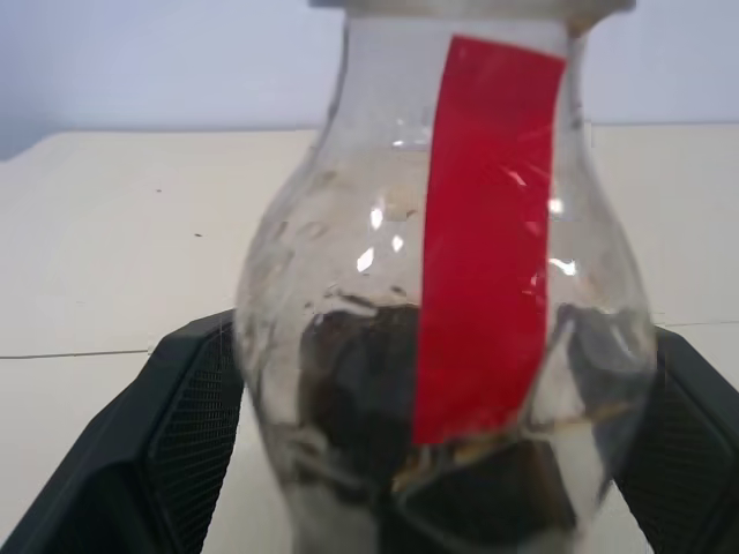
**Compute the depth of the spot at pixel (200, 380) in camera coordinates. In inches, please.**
Its depth is about 2.7 in.

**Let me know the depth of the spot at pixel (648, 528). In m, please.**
The spot at pixel (648, 528) sits about 0.073 m away.

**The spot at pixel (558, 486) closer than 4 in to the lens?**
Yes

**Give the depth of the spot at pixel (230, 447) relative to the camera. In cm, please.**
I'd estimate 8.8 cm.

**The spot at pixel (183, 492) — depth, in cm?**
Its depth is about 6.5 cm.

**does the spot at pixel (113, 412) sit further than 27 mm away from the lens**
Yes

